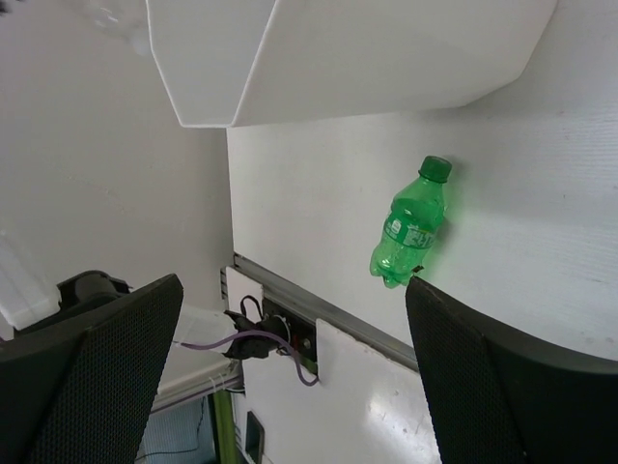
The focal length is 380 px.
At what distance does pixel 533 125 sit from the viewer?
34.5 centimetres

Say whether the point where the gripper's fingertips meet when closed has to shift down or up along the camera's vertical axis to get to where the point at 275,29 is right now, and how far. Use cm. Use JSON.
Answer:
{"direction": "up", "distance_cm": 11.0}

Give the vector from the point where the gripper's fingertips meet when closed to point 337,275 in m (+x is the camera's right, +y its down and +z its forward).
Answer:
(0.053, 0.044, 0.473)

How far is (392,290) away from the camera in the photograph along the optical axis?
52.6cm

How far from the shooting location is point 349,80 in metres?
0.227

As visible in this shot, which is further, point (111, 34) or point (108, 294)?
point (111, 34)

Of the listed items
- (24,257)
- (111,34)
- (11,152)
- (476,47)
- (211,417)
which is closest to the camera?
(476,47)

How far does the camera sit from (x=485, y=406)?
83 millimetres

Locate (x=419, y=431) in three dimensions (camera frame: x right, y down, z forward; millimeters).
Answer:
(153, 268, 519)

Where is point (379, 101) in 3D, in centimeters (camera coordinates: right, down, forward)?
(5.0, -9.7, 26.9)

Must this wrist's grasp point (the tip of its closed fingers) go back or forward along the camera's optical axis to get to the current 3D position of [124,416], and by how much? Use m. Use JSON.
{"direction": "back", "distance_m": 0.046}

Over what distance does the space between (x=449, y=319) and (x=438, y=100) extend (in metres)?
0.266

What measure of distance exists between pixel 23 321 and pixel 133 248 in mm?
442

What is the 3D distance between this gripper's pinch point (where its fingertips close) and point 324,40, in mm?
123

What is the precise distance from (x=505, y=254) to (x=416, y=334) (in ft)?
0.986

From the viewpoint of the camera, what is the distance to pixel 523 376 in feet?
0.224

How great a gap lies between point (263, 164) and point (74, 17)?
1.508ft

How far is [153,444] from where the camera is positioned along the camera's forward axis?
1.033 meters

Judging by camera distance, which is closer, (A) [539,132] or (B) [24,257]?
(A) [539,132]

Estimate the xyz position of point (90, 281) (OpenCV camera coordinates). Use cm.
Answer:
(-30.2, 6.0, 51.7)

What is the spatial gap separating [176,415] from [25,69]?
0.897 metres

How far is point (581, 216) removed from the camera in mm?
325

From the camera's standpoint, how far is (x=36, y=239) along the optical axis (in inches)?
30.06

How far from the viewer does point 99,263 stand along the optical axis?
0.845 meters

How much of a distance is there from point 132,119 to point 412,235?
0.696m

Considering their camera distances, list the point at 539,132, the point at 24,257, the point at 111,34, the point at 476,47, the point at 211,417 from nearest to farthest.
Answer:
the point at 476,47, the point at 539,132, the point at 24,257, the point at 111,34, the point at 211,417

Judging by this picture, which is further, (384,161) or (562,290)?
(384,161)
